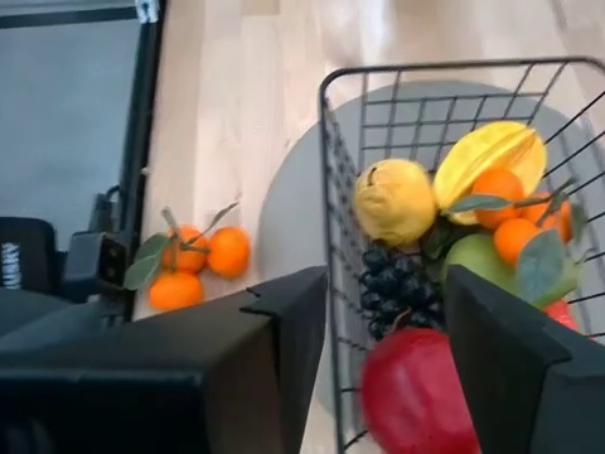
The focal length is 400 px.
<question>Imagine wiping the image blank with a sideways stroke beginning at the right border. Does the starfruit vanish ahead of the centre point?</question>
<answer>yes</answer>
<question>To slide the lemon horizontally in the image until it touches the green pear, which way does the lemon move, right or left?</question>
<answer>right</answer>
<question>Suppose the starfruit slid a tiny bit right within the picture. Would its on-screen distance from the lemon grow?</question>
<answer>yes</answer>
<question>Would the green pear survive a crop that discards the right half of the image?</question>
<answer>no</answer>
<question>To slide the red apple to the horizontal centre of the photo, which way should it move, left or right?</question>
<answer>left</answer>
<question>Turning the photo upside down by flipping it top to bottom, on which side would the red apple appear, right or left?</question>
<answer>right</answer>
